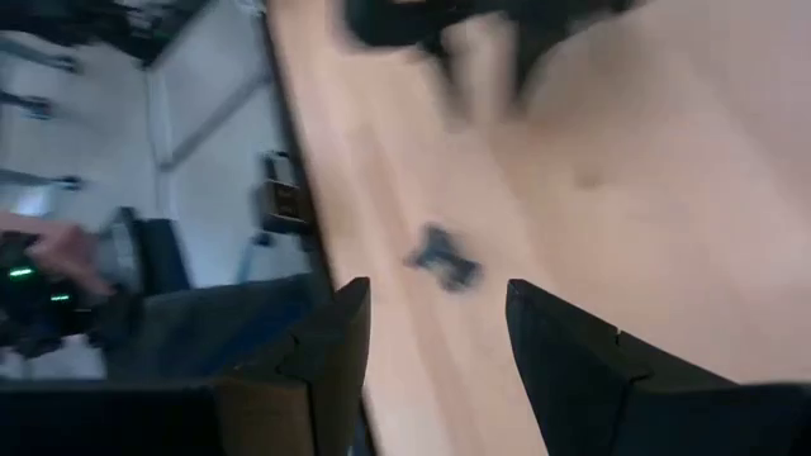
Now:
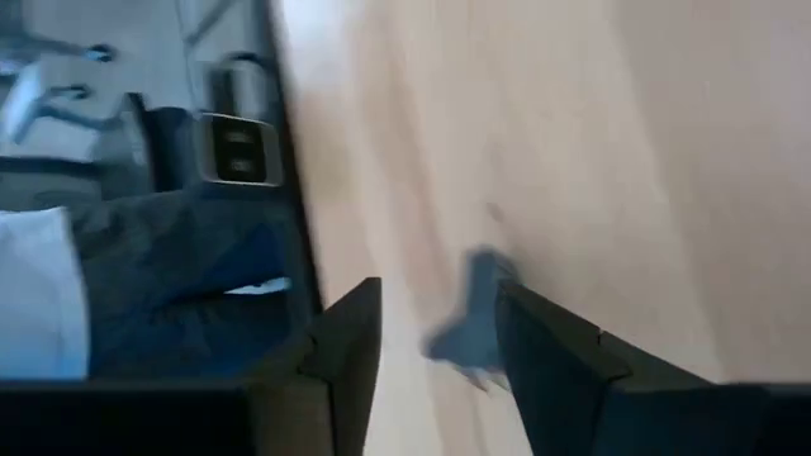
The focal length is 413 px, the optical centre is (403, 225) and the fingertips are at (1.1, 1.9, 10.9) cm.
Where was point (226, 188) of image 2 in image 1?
[280, 220]
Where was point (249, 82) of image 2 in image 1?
[285, 167]
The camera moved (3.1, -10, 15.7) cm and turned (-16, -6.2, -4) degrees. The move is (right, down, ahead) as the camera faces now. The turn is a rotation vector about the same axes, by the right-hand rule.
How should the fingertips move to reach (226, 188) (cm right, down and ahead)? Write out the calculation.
In image 1: (280, 220)
Lens distortion: small
With the camera's turn undone = (280, 220) rotated by (16, 6.2, 4) degrees = (328, 95)
Shift in x = 328 - 226 = 102 px
Pixels from centre = 328 - 403 = -75 px
Depth = (focal length * move right - pixels from centre * move ahead) / shift = (413 * 3.1 - (-75) * 15.7) / 102 = (1280.3 - (-1177.5)) / 102 = 2457.8 / 102 = 24.1 cm
Right of the camera = (x - centre x) * depth / focal length = (226 - 403) * 24.1 / 413 = -10.3 cm
Down from the camera = (y - centre y) * depth / focal length = (188 - 225) * 24.1 / 413 = -2.2 cm
From the fingertips = (right, down, depth) - fingertips = (-10.3, -2.2, 24.1) - (1.1, 1.9, 10.9) = (-11.4, -4.1, 13.2) cm
Would the fingertips close on that exact spot? no
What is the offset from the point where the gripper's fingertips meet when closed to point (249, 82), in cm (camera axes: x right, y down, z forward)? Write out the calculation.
In image 1: (285, 167)
Lens distortion: small
With the camera's turn undone = (285, 167) rotated by (16, 6.2, 4) degrees = (333, 37)
Shift in x = 333 - 249 = 84 px
Pixels from centre = 333 - 403 = -70 px
Depth = (focal length * move right - pixels from centre * move ahead) / shift = (413 * 3.1 - (-70) * 15.7) / 84 = (1280.3 - (-1099)) / 84 = 2379.3 / 84 = 28.3 cm
Right of the camera = (x - centre x) * depth / focal length = (249 - 403) * 28.3 / 413 = -10.6 cm
Down from the camera = (y - centre y) * depth / focal length = (82 - 225) * 28.3 / 413 = -9.8 cm
From the fingertips = (right, down, depth) - fingertips = (-10.6, -9.8, 28.3) - (1.1, 1.9, 10.9) = (-11.7, -11.7, 17.4) cm
Would the fingertips close on that exact spot? no
